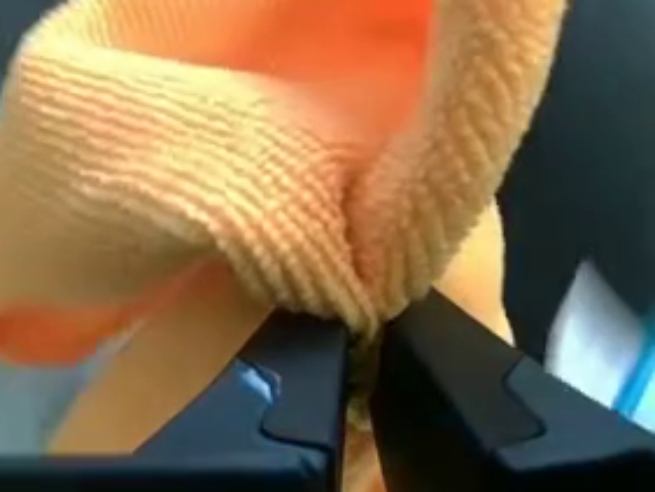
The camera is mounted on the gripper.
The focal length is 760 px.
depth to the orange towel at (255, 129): 9.6 cm
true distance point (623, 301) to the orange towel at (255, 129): 22.8 cm
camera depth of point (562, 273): 29.0 cm
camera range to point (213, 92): 10.0 cm
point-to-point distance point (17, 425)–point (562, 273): 19.8 cm
